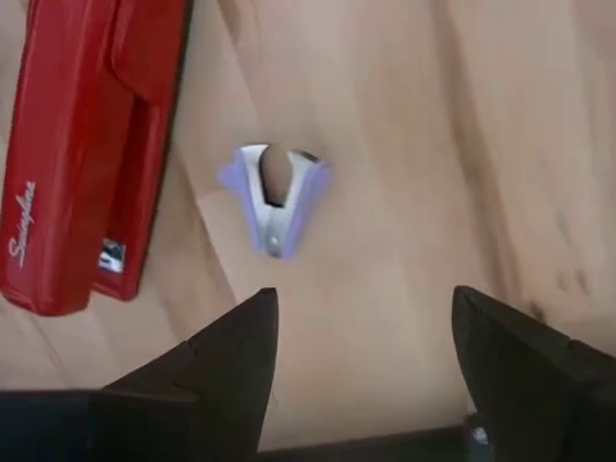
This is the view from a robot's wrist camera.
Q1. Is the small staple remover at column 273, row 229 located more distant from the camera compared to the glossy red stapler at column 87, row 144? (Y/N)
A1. Y

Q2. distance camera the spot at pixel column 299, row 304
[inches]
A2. around 9 inches

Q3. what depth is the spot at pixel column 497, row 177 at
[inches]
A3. around 7 inches

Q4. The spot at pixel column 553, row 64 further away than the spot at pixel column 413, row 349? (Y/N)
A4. N

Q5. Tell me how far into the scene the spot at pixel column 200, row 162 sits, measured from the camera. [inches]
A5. around 8 inches

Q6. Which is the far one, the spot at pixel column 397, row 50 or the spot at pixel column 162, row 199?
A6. the spot at pixel column 162, row 199

